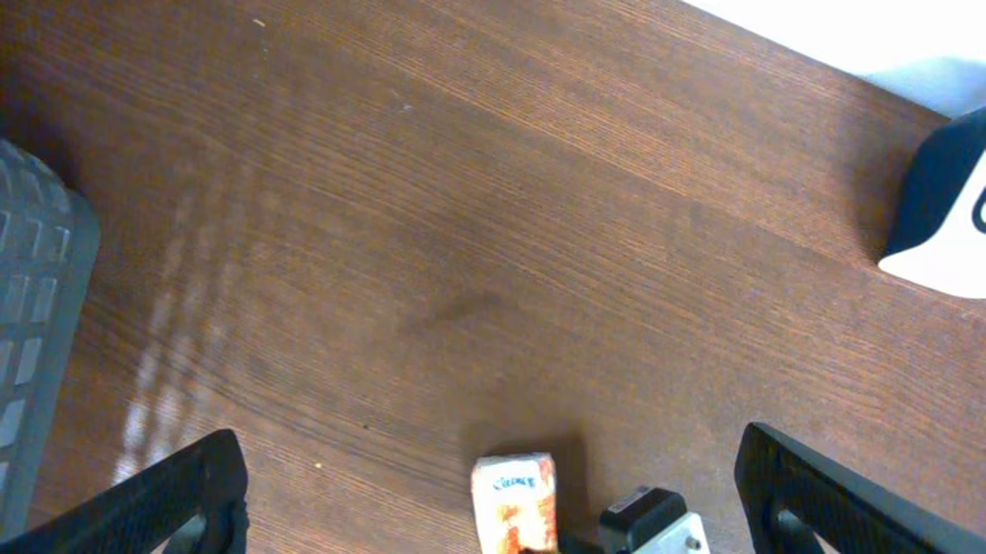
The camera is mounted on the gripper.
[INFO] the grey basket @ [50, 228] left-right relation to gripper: left
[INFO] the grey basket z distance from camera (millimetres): 292
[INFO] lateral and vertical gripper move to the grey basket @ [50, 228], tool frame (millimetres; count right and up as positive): (-262, -30)
